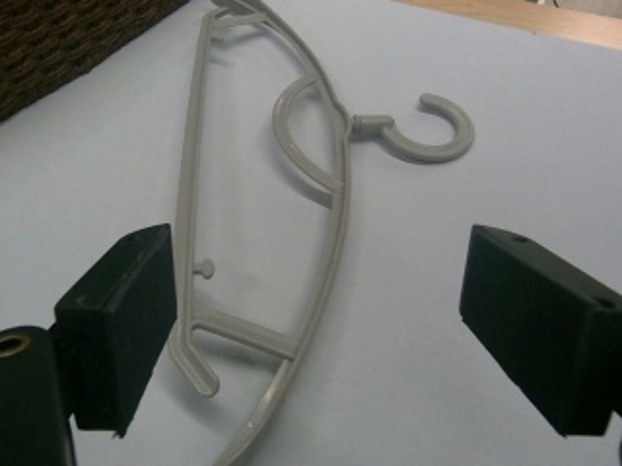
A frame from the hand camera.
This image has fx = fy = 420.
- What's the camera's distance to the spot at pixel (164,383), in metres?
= 0.196
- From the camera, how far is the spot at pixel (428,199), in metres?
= 0.263
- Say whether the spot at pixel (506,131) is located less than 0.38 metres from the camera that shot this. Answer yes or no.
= yes
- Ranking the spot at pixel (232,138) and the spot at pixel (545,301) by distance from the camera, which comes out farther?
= spot at pixel (232,138)
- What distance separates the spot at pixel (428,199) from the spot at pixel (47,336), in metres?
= 0.232
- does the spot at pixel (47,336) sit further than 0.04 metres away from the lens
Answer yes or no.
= yes
